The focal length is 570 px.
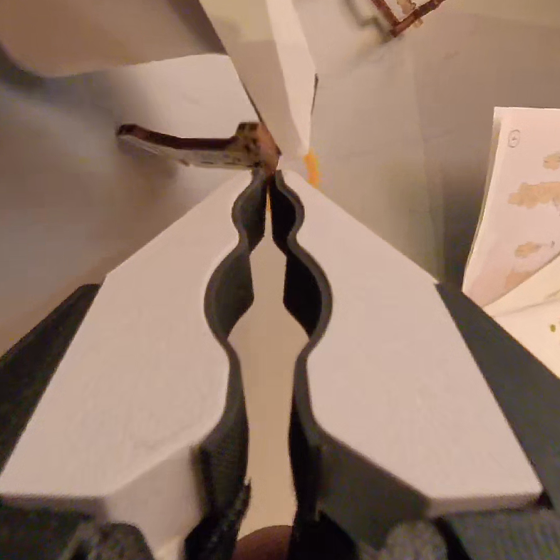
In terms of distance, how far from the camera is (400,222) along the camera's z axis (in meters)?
0.22

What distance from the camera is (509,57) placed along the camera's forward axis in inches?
10.48

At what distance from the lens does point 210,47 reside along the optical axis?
116 millimetres

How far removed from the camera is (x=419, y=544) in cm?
6.2

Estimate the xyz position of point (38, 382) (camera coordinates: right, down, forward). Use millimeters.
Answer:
(-32, 13, 78)

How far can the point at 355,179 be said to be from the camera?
8.38 inches

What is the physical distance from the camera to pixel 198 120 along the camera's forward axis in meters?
0.18

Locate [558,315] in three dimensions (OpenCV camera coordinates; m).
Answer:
(0.128, 0.014, 0.267)

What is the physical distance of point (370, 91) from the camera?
0.22m

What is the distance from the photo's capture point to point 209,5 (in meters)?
0.10

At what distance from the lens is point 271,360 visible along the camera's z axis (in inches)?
7.48
